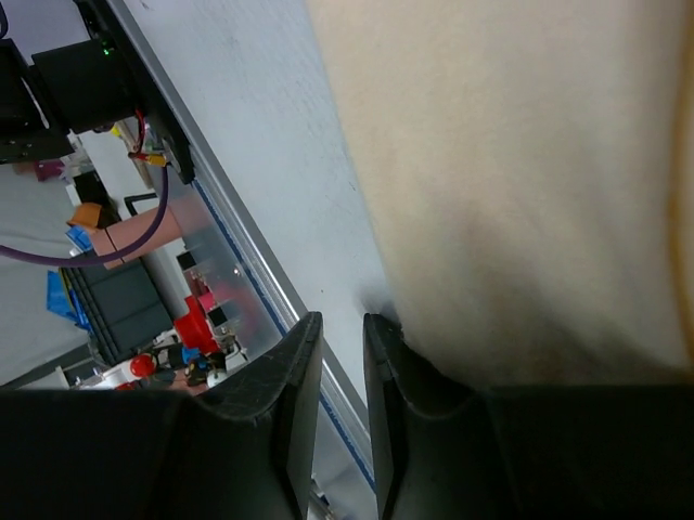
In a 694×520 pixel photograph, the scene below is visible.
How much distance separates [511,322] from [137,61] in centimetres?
35.0

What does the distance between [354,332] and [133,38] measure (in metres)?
0.28

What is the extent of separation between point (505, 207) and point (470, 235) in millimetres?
10

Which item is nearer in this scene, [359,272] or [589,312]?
[589,312]

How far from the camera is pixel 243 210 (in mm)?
272

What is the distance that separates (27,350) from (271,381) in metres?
3.08

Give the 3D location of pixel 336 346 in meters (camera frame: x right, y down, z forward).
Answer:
(-0.004, 0.043, 0.211)

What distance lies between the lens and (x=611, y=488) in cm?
2.9

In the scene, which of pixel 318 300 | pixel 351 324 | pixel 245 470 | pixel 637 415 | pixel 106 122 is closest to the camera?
pixel 637 415

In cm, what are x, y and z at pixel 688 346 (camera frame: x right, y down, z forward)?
(4.4, 1.1, 5.4)

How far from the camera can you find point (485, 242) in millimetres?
75

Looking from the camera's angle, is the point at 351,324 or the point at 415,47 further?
the point at 351,324

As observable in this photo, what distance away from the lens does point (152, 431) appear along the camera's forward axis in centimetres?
3.2

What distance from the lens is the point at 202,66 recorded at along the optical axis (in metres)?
0.19

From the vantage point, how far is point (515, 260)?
7.1 centimetres

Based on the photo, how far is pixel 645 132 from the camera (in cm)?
4.6

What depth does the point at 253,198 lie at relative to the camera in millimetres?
219
